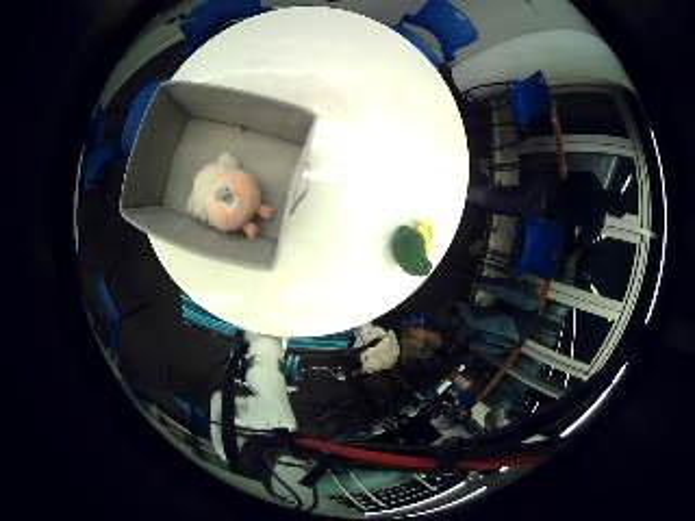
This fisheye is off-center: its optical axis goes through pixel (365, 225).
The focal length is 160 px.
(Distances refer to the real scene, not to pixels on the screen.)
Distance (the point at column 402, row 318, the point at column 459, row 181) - 1.266 m
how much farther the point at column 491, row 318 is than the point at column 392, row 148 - 0.530 m
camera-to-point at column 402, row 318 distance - 1.300 m
